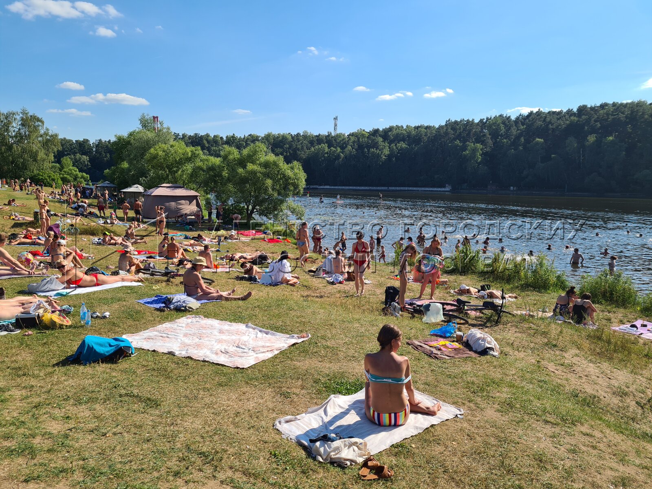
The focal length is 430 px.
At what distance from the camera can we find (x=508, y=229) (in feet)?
122

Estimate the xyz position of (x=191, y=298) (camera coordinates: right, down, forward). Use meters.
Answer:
(-2.98, 1.21, 9.47)

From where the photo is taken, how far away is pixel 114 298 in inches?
368

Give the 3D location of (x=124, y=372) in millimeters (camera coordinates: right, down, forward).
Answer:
(-2728, 1733, 5789)

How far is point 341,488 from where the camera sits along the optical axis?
3746 mm

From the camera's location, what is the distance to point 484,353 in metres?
7.32

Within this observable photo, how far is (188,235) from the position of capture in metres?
22.0

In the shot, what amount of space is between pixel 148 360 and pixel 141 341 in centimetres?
83

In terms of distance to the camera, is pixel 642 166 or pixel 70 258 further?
pixel 642 166

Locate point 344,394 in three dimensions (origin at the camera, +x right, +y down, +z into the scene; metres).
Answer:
(0.24, 1.91, 5.44)

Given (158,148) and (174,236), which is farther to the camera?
(158,148)

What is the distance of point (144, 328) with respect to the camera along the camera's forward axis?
770 cm

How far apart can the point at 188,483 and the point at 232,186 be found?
2593 centimetres

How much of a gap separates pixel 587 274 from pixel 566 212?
112 feet

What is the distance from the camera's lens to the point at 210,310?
9023mm

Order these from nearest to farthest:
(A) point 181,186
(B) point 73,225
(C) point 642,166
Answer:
(B) point 73,225, (A) point 181,186, (C) point 642,166

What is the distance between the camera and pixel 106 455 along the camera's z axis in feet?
13.0

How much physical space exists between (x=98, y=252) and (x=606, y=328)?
15.8 metres

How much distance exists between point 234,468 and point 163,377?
2.27 meters

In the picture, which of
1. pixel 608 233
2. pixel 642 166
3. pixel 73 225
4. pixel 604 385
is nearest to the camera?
pixel 604 385

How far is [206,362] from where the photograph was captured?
6297 mm

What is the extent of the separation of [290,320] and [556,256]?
2237 cm

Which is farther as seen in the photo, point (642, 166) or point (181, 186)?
point (642, 166)
